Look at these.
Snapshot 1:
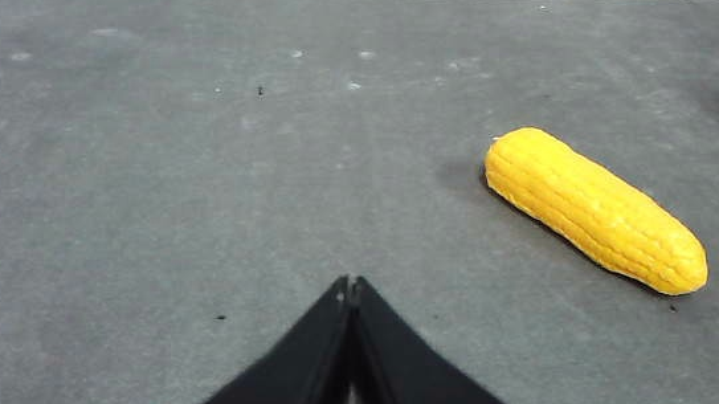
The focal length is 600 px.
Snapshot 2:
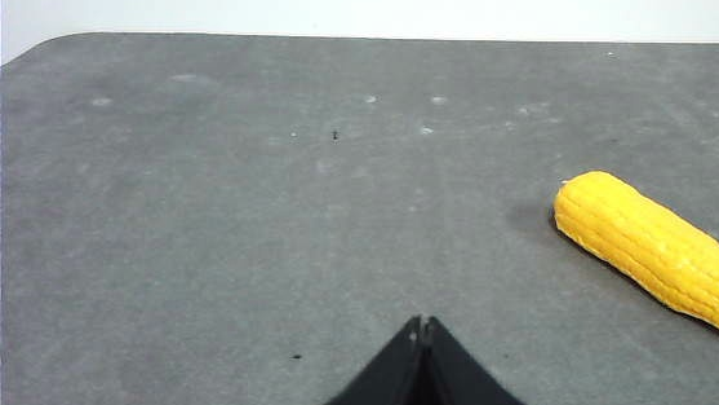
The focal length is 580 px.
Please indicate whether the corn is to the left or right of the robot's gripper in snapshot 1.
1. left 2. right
2

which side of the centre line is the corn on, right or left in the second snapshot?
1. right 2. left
1

